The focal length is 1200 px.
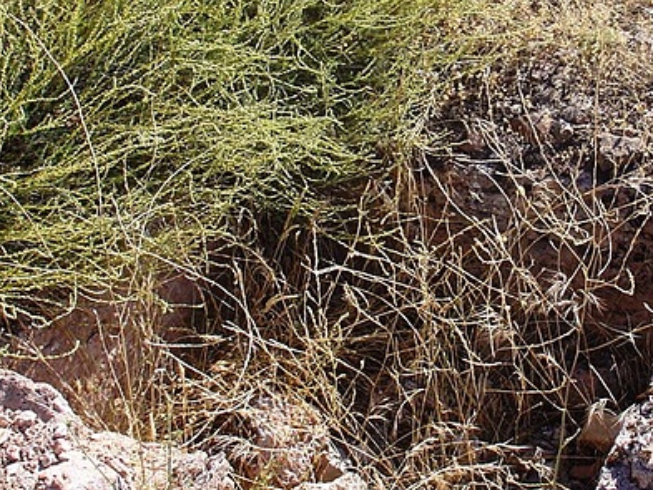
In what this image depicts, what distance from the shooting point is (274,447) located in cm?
260

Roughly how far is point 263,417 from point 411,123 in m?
0.77

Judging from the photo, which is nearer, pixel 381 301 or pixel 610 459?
pixel 610 459

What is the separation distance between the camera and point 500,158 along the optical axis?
279 centimetres

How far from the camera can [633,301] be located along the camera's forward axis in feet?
8.89

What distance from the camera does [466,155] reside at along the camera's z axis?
2.85 meters

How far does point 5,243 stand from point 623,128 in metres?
1.39

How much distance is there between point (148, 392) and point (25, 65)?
0.75m

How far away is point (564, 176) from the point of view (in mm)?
2760

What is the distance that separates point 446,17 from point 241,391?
106cm

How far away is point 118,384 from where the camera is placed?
103 inches

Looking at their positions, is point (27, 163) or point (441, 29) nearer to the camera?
point (27, 163)

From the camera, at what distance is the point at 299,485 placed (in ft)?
8.40

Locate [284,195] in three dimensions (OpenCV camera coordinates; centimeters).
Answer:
(-9, -12, 277)

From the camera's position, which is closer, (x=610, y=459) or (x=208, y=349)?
(x=610, y=459)

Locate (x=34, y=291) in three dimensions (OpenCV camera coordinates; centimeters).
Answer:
(-60, 9, 255)

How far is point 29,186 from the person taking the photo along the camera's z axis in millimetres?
2441

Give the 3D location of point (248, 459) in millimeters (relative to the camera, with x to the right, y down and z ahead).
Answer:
(-162, 451, 2584)

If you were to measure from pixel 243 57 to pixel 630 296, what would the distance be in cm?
103

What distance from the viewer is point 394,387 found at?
2792mm

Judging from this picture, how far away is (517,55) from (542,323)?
27.1 inches
